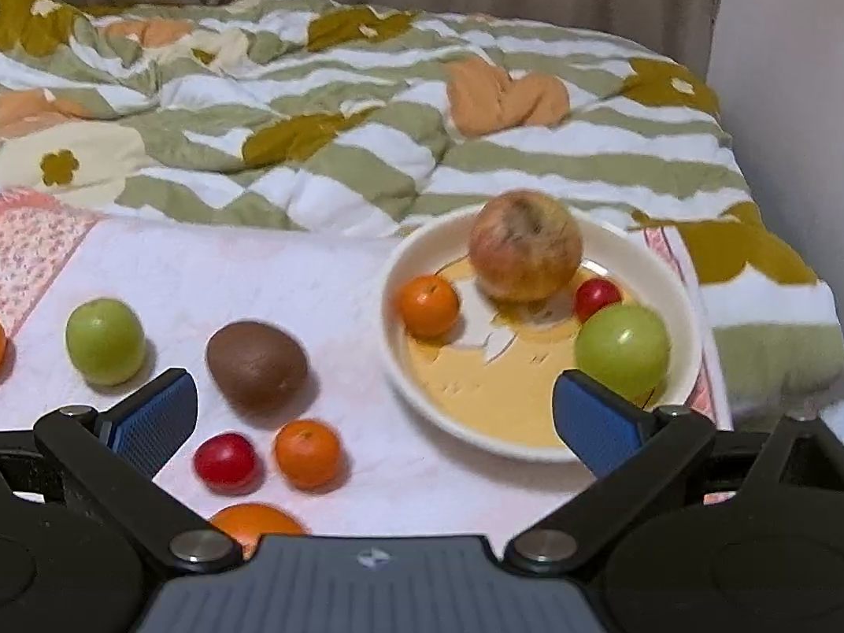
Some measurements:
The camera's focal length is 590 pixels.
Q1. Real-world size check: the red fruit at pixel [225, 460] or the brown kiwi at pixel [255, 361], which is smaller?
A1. The red fruit.

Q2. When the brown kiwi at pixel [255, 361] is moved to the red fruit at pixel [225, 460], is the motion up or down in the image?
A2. Down.

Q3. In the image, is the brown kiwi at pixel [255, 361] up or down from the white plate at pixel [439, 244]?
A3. Down.

